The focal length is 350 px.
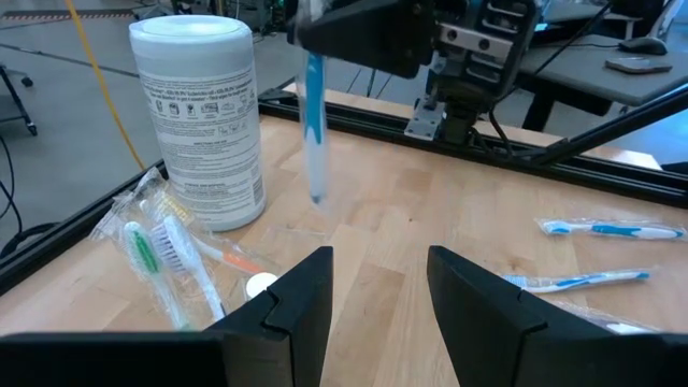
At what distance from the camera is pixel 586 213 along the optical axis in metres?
0.484

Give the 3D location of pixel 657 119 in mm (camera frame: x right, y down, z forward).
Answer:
(425, -105, 471)

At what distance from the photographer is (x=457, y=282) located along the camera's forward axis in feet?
0.270

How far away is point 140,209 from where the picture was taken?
17.7cm

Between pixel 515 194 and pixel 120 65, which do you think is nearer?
pixel 515 194

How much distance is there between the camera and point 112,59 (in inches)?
132.32

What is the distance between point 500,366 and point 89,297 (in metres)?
0.381

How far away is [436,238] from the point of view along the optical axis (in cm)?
42.2

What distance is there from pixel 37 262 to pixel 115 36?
4.804 m

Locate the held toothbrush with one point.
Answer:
(313,118)

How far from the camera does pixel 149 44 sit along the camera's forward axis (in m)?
0.284

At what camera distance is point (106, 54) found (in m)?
3.494

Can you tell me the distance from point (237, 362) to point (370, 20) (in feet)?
0.627

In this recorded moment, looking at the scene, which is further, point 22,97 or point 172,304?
point 22,97

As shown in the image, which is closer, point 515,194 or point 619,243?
point 619,243

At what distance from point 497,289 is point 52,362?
74 millimetres

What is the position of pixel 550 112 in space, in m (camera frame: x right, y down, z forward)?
(0.767, -0.318, 1.300)

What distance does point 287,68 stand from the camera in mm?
3496
